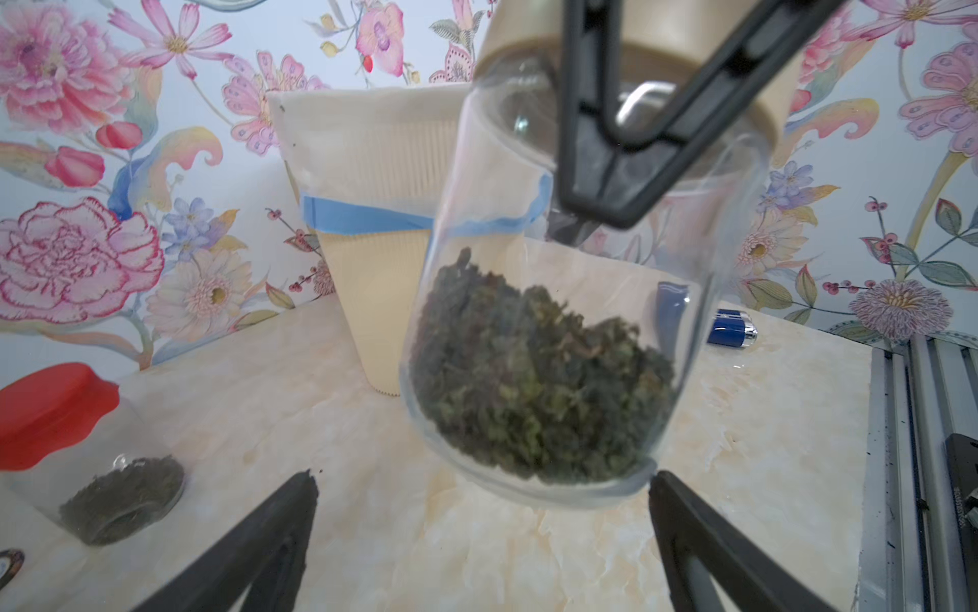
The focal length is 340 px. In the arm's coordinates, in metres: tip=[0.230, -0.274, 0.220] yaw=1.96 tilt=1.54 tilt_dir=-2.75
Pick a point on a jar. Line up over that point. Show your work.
Jar: pixel (93, 477)
Spot straight below the gripper: (484, 492)
Gap right in the picture ≈ -0.296 m
Gap up in the picture ≈ 0.106 m
Picture right, in the arm's axes = (cos(yaw), sin(yaw)) = (cos(1.96), sin(1.96)) = (-0.379, 0.925)
Picture up, in the arm's axes = (-sin(yaw), cos(yaw)) = (-0.925, -0.379)
Move = gap right × picture right + gap up × picture up = -0.296 × (-0.379, 0.925) + 0.106 × (-0.925, -0.379) = (0.014, -0.314) m
Target = tip + move = (0.230, -0.274) + (0.014, -0.314) = (0.244, -0.588) m
Length of the move = √(0.014² + (-0.314)²) = 0.314 m
Lined up already (within 0.02 m)? 0.314 ≥ 0.02, so no
